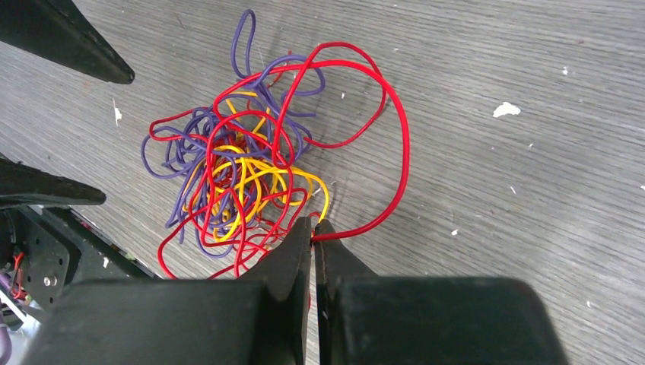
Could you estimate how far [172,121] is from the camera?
0.24 metres

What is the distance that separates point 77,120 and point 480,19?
326 millimetres

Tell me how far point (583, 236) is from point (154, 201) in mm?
267

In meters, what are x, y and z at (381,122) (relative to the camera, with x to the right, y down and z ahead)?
(0.034, -0.035, 0.178)

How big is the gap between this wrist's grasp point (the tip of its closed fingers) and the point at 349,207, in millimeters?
43

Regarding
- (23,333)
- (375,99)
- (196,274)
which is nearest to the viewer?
(375,99)

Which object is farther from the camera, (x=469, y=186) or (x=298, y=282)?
(x=469, y=186)

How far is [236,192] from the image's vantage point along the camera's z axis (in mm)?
172

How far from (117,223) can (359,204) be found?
0.21 m

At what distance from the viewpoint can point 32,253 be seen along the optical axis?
0.31 meters

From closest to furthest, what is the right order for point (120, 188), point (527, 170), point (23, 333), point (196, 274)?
point (527, 170), point (196, 274), point (120, 188), point (23, 333)

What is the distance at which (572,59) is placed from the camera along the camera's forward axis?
0.14 meters

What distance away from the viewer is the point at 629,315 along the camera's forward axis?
0.447 feet

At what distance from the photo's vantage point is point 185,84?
237 millimetres

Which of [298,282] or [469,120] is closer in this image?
[298,282]

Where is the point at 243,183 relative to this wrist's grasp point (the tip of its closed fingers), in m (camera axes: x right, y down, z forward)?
(-0.035, -0.020, 0.020)

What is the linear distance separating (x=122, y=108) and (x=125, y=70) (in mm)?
110

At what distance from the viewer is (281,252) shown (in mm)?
100

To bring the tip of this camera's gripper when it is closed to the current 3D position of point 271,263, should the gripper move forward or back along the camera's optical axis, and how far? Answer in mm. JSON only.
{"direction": "back", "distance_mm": 58}

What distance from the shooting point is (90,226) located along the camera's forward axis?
11.38 inches

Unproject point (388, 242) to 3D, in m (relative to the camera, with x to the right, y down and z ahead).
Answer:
(0.038, 0.030, 0.178)

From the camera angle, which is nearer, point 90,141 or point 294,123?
point 294,123

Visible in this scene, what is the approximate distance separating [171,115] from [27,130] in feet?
0.67

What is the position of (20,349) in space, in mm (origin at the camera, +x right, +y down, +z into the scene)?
(-303, 166, 332)

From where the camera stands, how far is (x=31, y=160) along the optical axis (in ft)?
1.07

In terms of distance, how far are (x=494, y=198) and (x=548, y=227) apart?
0.03 meters

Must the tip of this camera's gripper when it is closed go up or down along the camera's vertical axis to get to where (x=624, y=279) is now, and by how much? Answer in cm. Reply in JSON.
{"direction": "down", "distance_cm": 2.1}
